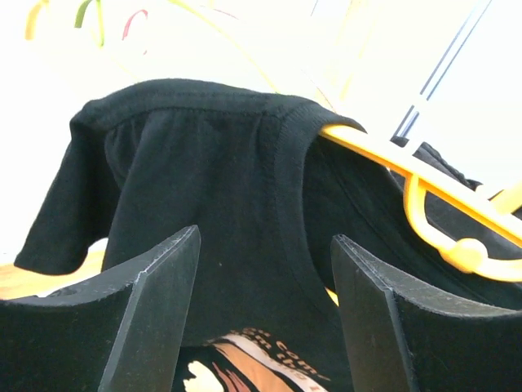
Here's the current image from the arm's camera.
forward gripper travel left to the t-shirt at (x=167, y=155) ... 0.04 m.
